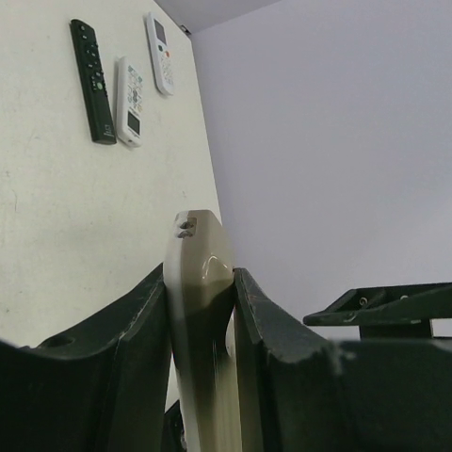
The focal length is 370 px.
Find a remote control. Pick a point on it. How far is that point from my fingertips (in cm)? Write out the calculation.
Where the fingertips would meet: at (204, 272), depth ≈ 14.9 cm
Remote control: at (83, 35), depth ≈ 45.1 cm
Forward = object depth − fingertip depth = 45.1 − 14.9 = 30.2 cm
Right of the fingertips ≈ -15.9 cm
Down from the fingertips ≈ -25.7 cm
Straight-line distance = √(forward² + right² + down²) = √(30.2² + (-15.9)² + (-25.7)²) = 42.7 cm
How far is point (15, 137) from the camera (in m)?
0.347
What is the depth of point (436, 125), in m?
0.734
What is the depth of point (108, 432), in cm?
6.6
